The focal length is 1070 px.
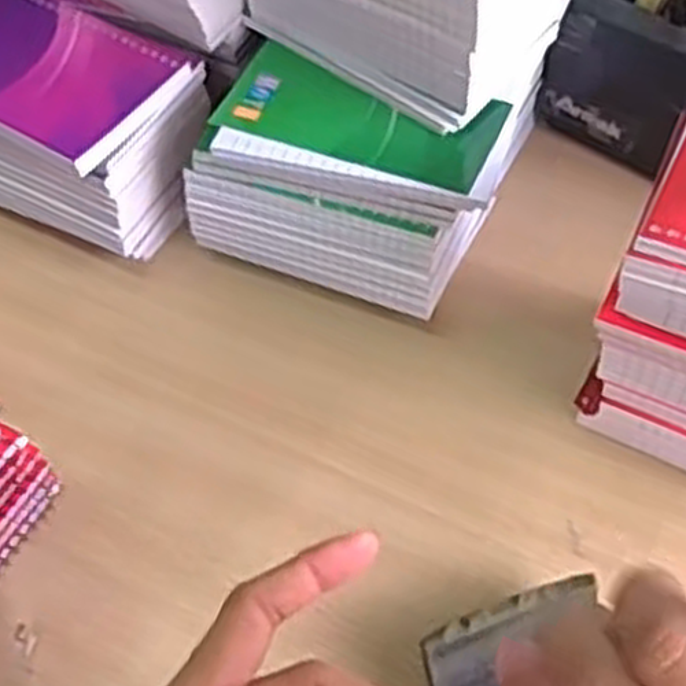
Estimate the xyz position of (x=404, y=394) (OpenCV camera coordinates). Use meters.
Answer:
(0.030, 0.025, 0.524)

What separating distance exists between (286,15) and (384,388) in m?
0.19

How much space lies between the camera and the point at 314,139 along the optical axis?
0.49m

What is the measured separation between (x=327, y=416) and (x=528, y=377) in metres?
0.10

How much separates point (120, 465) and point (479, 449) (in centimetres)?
17.0

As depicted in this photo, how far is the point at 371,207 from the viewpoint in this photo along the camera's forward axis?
19.25 inches

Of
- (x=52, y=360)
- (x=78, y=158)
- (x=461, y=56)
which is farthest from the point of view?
(x=52, y=360)

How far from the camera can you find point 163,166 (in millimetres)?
542

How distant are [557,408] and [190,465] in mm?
176

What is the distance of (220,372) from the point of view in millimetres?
542

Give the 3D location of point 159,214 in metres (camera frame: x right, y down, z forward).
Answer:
(-0.096, -0.067, 0.559)

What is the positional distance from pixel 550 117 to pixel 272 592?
1.157 feet

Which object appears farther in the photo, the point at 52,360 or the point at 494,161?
the point at 52,360

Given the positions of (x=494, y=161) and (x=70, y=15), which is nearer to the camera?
(x=494, y=161)

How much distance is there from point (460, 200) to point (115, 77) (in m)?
0.18

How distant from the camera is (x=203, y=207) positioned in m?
0.52

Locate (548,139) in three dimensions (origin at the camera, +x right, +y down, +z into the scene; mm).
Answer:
(117, -116, 595)

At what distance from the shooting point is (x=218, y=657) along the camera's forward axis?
321 millimetres

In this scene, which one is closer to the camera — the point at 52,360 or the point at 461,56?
the point at 461,56

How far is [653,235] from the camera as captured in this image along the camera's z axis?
14.81 inches

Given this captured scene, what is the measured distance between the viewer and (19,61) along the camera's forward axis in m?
0.53

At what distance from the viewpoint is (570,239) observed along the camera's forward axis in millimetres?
555

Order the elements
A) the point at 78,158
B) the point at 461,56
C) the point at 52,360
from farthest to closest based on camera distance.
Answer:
the point at 52,360, the point at 78,158, the point at 461,56
